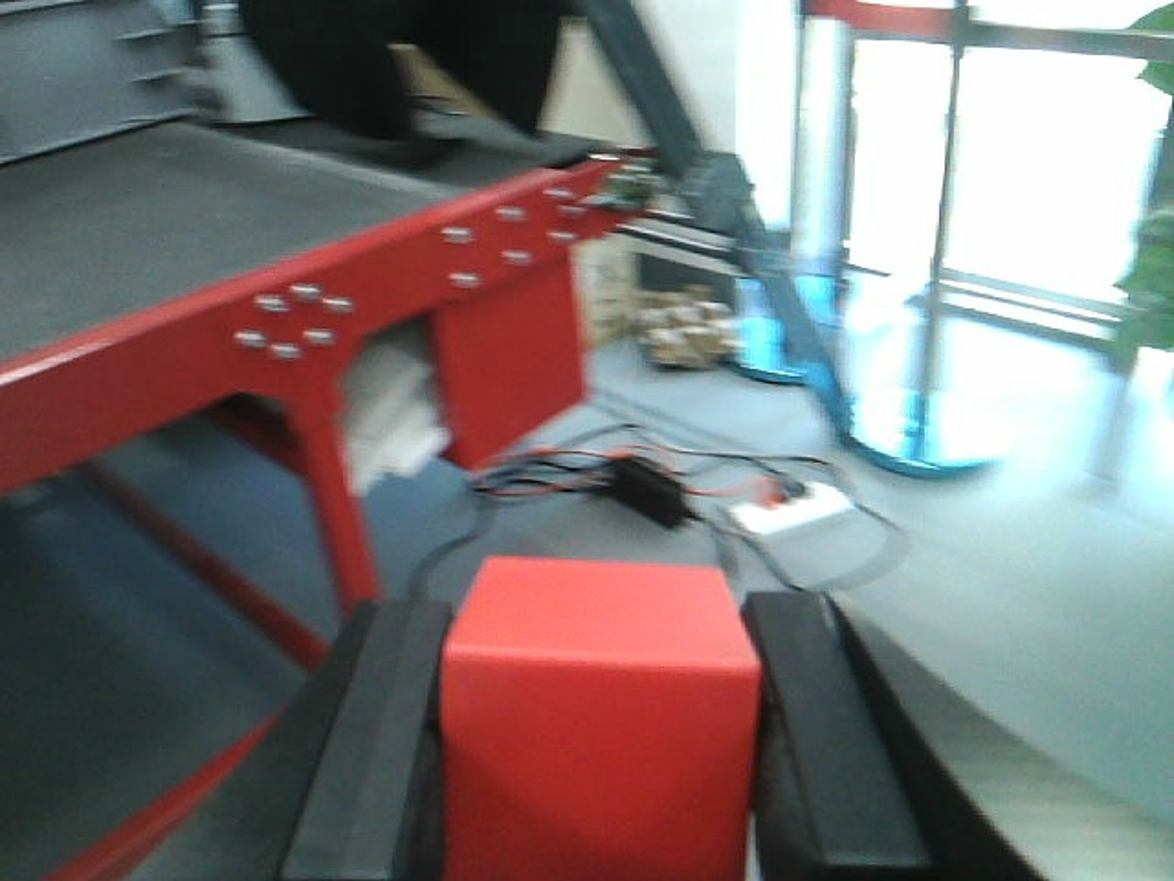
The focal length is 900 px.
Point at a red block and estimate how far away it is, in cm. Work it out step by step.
Location: (600, 680)
Edges: (443, 719), (756, 719)
Size in the image = 756 - 443 = 313 px
Physical size ≈ 3.3 cm
Distance from the camera = focal length × physical size / size in the image = 900 × 3.3 / 313 = 9.5 cm
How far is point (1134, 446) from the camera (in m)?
1.879
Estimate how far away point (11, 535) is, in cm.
184.5
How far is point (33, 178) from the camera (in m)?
1.265
